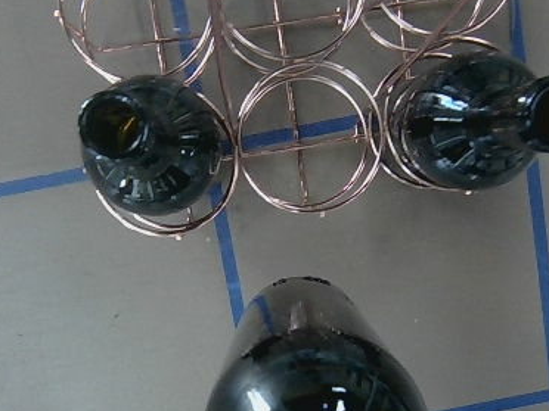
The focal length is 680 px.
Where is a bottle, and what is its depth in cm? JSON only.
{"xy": [149, 133], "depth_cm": 25.8}
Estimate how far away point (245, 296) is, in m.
0.523
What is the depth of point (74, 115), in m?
0.497
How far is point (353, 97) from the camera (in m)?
0.485
